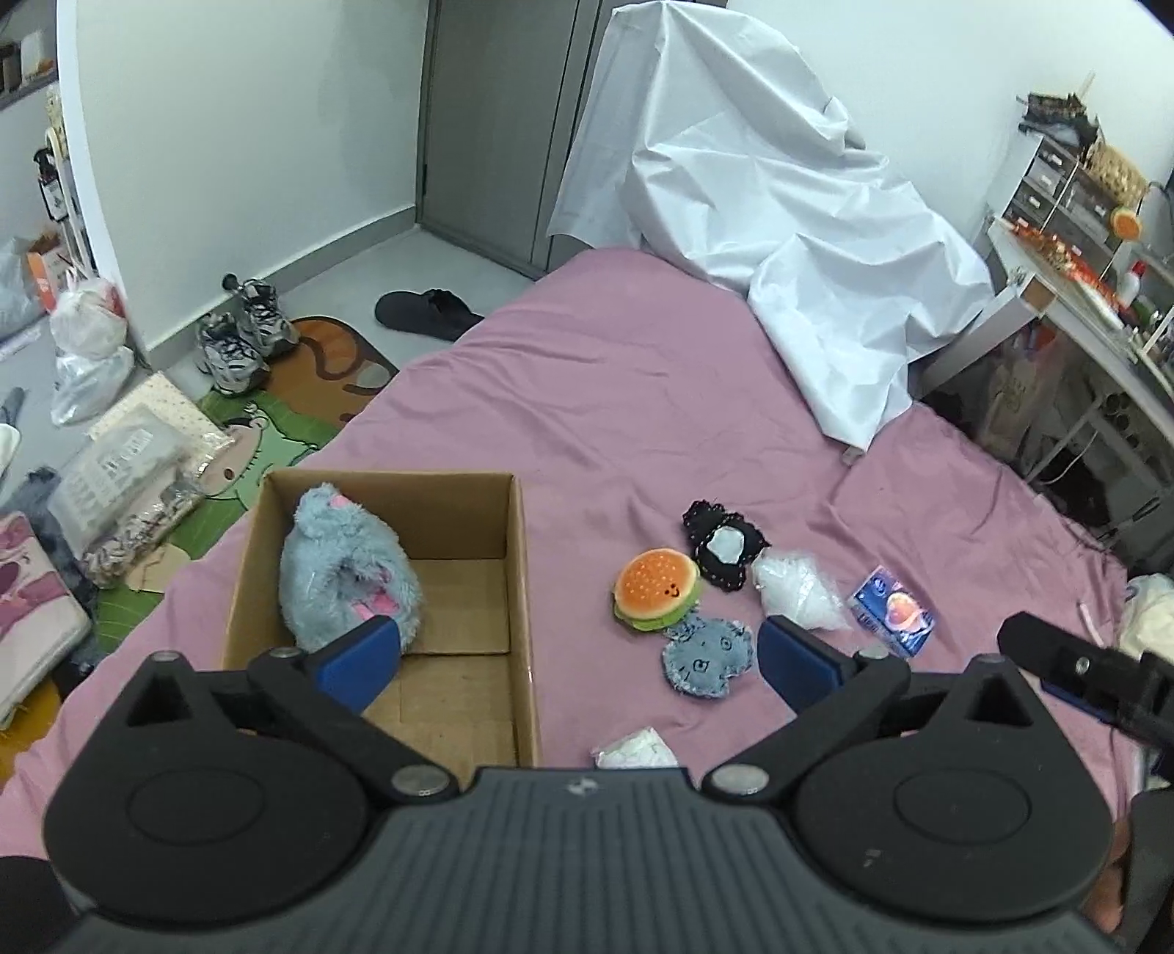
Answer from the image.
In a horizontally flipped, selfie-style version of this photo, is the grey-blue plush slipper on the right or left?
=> right
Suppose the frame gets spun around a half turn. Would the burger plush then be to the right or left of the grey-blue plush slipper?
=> left
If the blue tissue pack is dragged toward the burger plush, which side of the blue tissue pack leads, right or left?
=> left
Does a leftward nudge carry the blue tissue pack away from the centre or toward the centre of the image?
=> toward the centre
